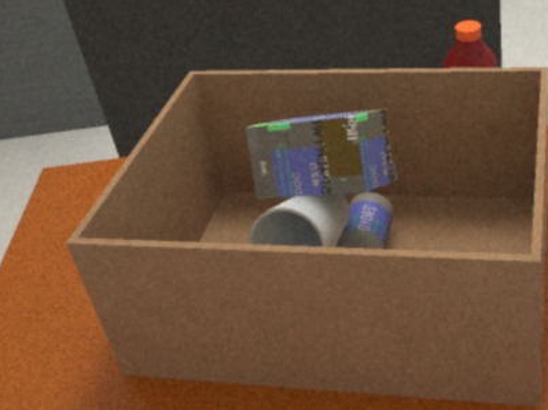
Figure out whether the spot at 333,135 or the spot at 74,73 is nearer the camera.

spot at 333,135

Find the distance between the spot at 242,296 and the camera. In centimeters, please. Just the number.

72.6

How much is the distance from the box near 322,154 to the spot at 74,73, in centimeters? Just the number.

179.7

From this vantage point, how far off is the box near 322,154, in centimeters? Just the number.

79.7

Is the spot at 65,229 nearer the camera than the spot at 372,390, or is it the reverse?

spot at 372,390

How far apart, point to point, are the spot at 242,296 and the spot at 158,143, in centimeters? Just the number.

23.0

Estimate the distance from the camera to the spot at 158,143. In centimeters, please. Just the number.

88.1

